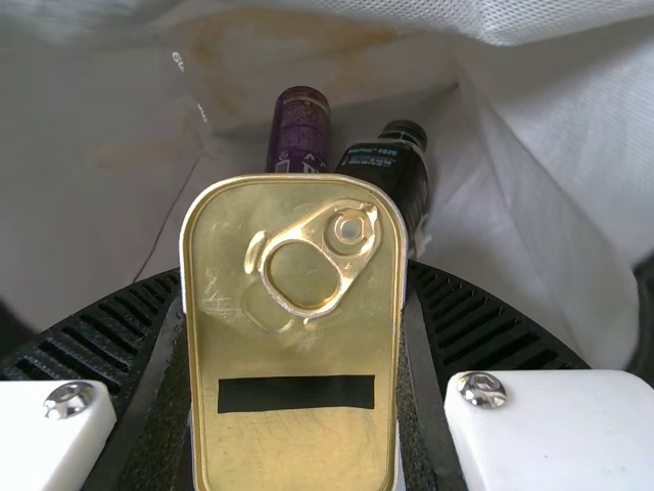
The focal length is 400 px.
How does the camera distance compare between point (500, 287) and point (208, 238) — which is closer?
point (208, 238)

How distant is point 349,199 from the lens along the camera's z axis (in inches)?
3.78

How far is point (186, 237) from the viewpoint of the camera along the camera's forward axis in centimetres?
9.4

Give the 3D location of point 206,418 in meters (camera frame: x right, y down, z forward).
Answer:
(-0.030, 0.043, 0.098)

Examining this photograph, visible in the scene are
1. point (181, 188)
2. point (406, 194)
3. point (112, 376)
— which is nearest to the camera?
point (112, 376)

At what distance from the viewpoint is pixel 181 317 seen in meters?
0.093

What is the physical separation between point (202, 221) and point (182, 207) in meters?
0.226

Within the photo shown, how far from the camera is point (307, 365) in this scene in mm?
99

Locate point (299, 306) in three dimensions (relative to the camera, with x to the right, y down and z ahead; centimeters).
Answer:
(-0.7, 1.5, 9.8)

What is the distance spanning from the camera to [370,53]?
20.31 inches

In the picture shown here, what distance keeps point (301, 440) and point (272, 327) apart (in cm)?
3.0

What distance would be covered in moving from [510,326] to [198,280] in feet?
0.232

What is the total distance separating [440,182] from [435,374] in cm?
29.9

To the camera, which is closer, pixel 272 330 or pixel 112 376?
pixel 112 376

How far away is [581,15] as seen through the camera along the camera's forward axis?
0.317 feet

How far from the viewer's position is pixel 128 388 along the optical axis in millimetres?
72

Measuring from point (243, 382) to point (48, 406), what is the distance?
0.045 m

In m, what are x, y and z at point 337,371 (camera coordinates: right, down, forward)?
(0.002, 0.032, 0.100)

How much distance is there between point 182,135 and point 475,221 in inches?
10.39

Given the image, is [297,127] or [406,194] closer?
[406,194]

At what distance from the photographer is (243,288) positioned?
97mm

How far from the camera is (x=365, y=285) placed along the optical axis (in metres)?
0.098

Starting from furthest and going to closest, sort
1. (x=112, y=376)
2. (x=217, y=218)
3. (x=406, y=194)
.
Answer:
(x=406, y=194) > (x=217, y=218) > (x=112, y=376)
